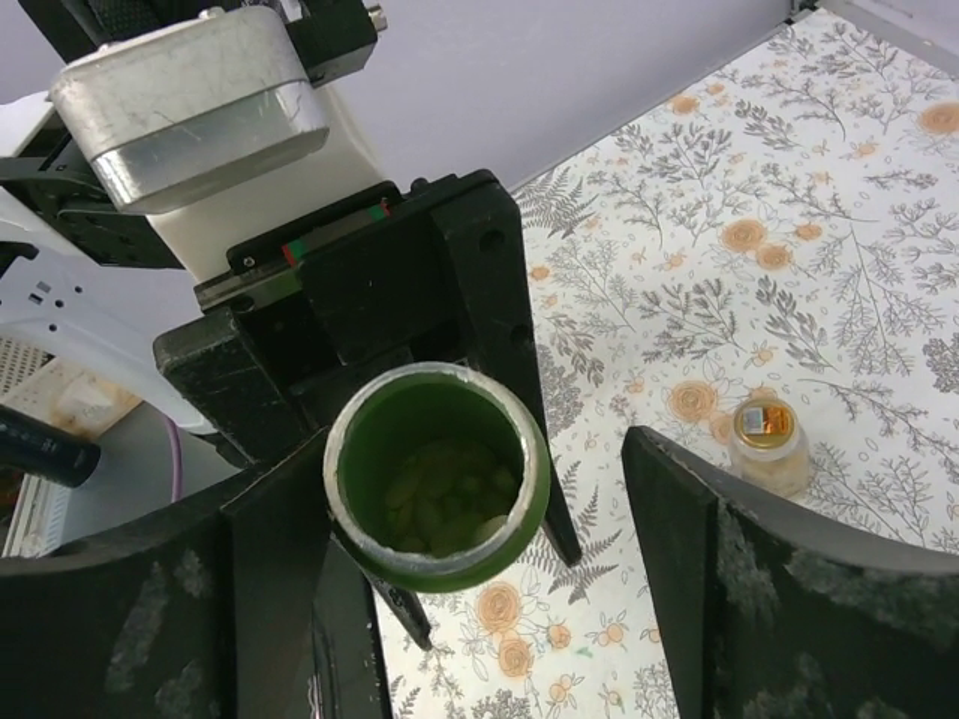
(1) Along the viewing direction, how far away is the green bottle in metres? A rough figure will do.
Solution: 0.15 metres
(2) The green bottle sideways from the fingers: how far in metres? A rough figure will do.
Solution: left by 0.01 metres
